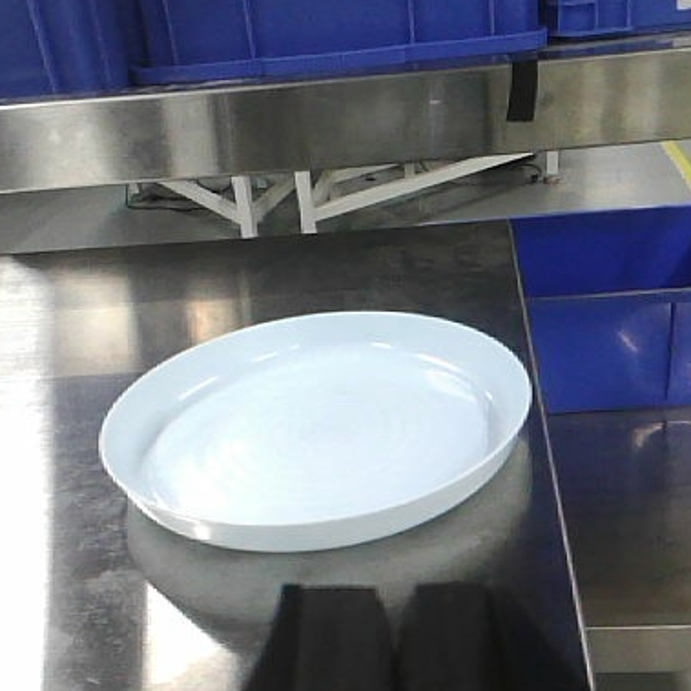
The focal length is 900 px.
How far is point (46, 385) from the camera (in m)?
0.472
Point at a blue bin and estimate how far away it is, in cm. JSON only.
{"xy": [655, 305], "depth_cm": 110.5}
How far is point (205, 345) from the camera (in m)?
0.445
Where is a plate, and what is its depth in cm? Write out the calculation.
Position in the image: (330, 429)
Edge pixels: (103, 459), (530, 405)
Size in the image = √((530 − 103)² + (459 − 405)²) = 430 px
Real size ≈ 17.4 cm
Depth = focal length × real size / size in the image = 900 × 17.4 / 430 = 36.4 cm
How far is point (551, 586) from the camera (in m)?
0.300
